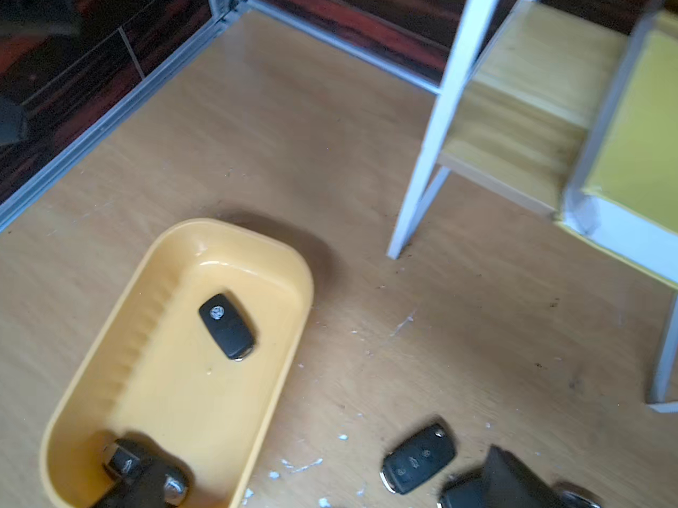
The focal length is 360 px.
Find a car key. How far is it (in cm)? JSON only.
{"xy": [228, 325], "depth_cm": 36.6}
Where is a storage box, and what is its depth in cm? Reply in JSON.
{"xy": [130, 351], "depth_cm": 35.5}
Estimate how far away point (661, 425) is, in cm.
34.2
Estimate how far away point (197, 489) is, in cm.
32.4
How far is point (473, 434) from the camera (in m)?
0.340
